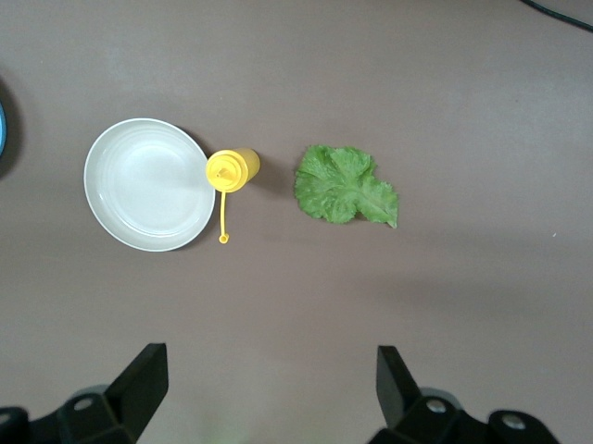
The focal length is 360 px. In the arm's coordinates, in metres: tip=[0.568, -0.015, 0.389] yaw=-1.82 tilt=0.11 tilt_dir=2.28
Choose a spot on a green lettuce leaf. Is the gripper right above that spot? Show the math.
Green lettuce leaf: at (336, 185)
Where the gripper would land: (305, 210)
Error right in the image ≈ 0.047 m
Error up in the image ≈ 0.039 m
Image right, in the arm's axes = (cos(yaw), sin(yaw)) = (cos(-1.82), sin(-1.82)) = (-0.247, -0.969)
Image up, in the arm's axes = (-sin(yaw), cos(yaw)) = (0.969, -0.247)
Move = error right * image right + error up * image up = 0.047 * (-0.247, -0.969) + 0.039 * (0.969, -0.247) = (0.026, -0.055) m
New position = tip + move = (0.568, -0.015) + (0.026, -0.055) = (0.594, -0.070) m
Distance to move = sqrt(0.026^2 + (-0.055)^2) = 0.061 m
Lined up (within 0.02 m)? 0.061 >= 0.02, so no
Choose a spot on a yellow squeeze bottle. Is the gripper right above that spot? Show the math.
Yellow squeeze bottle: at (232, 168)
Where the gripper would land: (305, 210)
Error right in the image ≈ -0.073 m
Error up in the image ≈ 0.072 m
Image right, in the arm's axes = (cos(yaw), sin(yaw)) = (cos(-1.82), sin(-1.82)) = (-0.247, -0.969)
Image up, in the arm's axes = (-sin(yaw), cos(yaw)) = (0.969, -0.247)
Move = error right * image right + error up * image up = -0.073 * (-0.247, -0.969) + 0.072 * (0.969, -0.247) = (0.088, 0.053) m
New position = tip + move = (0.568, -0.015) + (0.088, 0.053) = (0.656, 0.038) m
Distance to move = sqrt(0.088^2 + 0.053^2) = 0.103 m
Lined up (within 0.02 m)? 0.103 >= 0.02, so no
